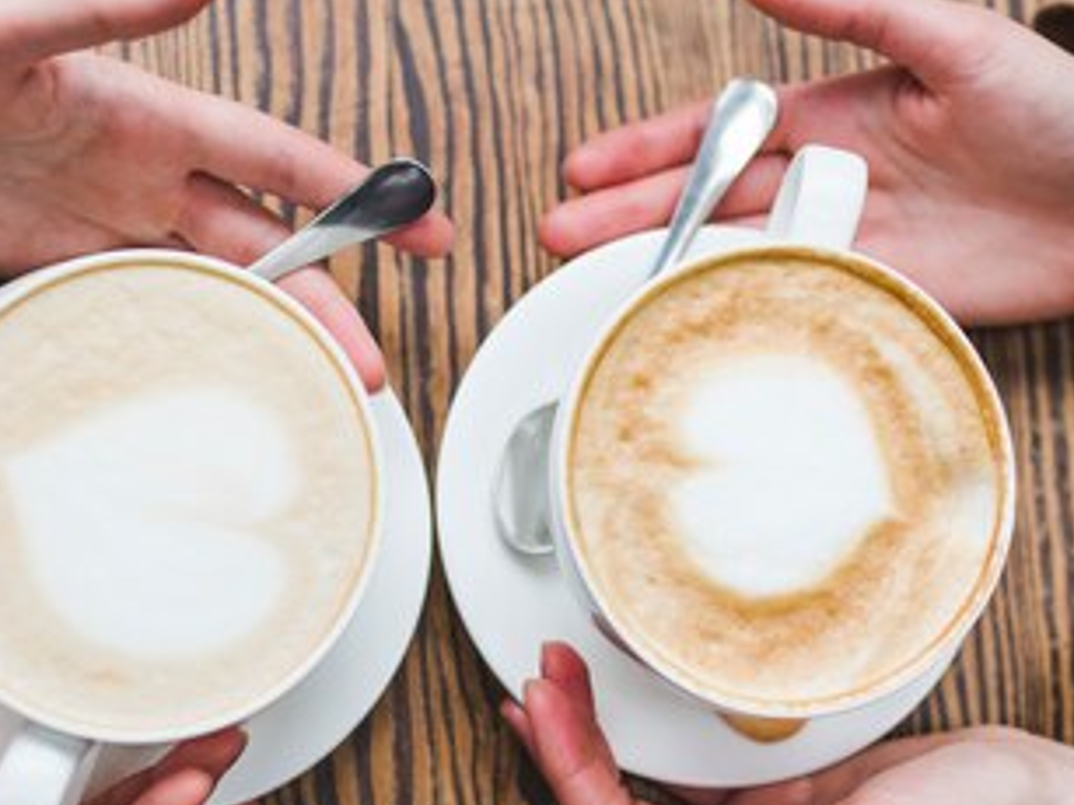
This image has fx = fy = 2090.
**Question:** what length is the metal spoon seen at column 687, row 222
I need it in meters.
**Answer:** Probably 0.133 m.

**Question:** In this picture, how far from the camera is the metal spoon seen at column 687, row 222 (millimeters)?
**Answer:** Around 531 mm.

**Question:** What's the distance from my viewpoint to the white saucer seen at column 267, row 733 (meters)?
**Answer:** Depth: 0.528 m.

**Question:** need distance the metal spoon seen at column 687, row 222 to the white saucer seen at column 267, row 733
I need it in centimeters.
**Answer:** It's about 16.7 cm.

